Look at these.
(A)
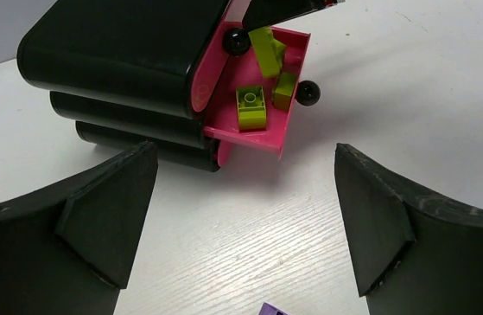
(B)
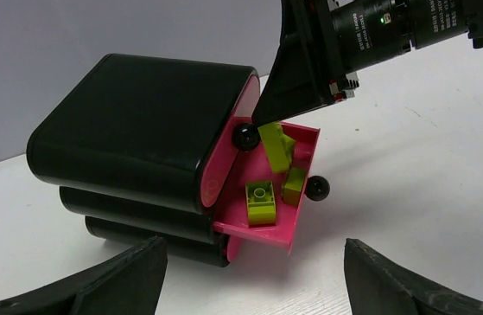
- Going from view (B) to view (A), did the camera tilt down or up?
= down
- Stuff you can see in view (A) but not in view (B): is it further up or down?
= down
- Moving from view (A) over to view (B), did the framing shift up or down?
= up
